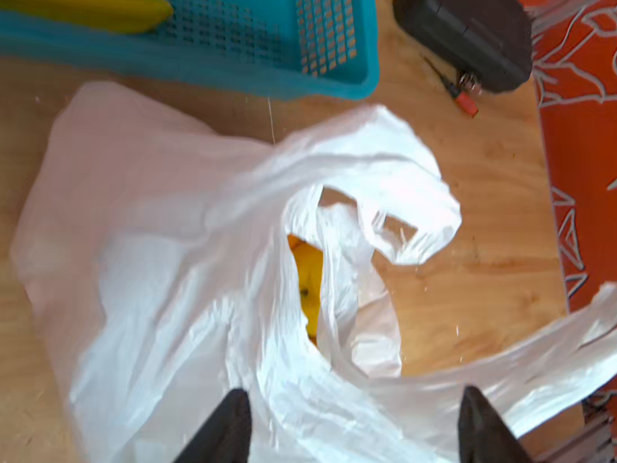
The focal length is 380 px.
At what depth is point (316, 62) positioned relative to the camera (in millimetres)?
386

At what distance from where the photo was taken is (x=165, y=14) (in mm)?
336

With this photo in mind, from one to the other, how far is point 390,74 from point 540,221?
14.78 inches

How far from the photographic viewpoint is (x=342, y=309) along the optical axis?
0.254 m

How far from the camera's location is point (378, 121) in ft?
0.503

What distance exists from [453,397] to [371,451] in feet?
0.159

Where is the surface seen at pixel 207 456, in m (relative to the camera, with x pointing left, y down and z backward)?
(0.018, 0.039, -0.078)

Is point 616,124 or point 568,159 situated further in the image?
point 568,159

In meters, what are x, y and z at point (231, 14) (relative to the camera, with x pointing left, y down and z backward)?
(0.078, -0.209, -0.384)

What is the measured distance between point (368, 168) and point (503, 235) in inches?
19.55

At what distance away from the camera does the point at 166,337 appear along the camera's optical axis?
0.632 ft

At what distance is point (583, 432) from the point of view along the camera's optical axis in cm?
61.6

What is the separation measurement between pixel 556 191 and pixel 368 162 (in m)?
0.743

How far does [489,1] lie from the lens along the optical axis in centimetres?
50.7

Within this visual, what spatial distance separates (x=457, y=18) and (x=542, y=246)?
38.8 cm

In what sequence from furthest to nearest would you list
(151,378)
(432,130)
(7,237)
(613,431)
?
1. (613,431)
2. (432,130)
3. (7,237)
4. (151,378)

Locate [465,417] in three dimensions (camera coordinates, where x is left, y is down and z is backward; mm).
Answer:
(-37, 40, -89)

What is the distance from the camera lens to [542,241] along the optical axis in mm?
624

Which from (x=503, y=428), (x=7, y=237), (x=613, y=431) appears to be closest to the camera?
(x=503, y=428)

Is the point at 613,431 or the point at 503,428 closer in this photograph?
the point at 503,428

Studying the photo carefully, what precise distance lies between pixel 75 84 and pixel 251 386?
27.2 centimetres

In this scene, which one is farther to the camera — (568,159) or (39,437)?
(568,159)

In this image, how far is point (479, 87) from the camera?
0.541 metres
